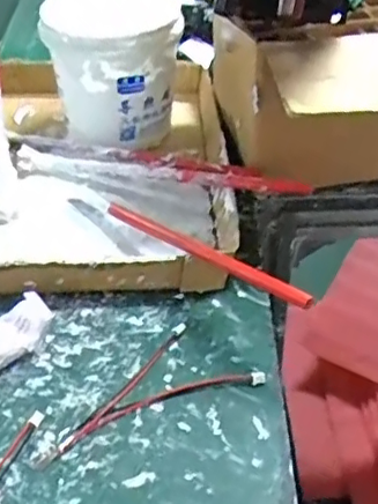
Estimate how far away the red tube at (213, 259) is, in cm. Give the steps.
Opposite edges: (109, 206), (311, 305)
Physical size: about 15.7 cm
Size in pixels = sqrt((311 - 109)^2 + (305 - 206)^2) = 225 px
Focal length: about 650 px
Depth = focal length * physical size / size in pixels = 650 * 15.7 / 225 = 45.4 cm
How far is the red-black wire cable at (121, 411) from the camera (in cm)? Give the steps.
Opposite edges: (36, 461), (265, 377)
Physical size: about 15.9 cm
Size in pixels = sqrt((265 - 36)^2 + (461 - 377)^2) = 244 px
Depth = focal length * physical size / size in pixels = 650 * 15.9 / 244 = 42.4 cm
